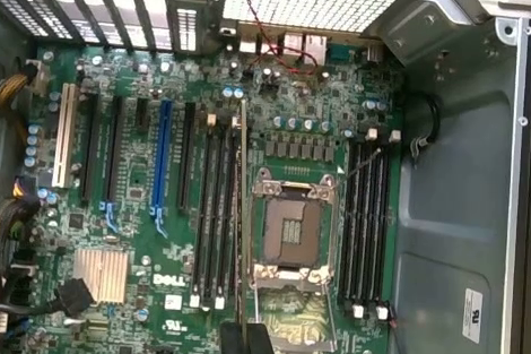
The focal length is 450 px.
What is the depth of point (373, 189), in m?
0.383
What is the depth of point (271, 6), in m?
0.318
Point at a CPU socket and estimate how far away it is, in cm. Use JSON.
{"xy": [288, 227], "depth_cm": 38.0}
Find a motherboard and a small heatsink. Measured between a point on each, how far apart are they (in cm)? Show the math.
Motherboard: at (153, 278), depth ≈ 37.5 cm
Small heatsink: at (102, 272), depth ≈ 36.3 cm
Offset across the image ≈ 4.1 cm
Depth offset = 37.5 - 36.3 = 1.2 cm
Total distance = √(offset across the image² + depth offset²) = √(4.1² + 1.2²) = 4.3 cm
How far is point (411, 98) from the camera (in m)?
0.377
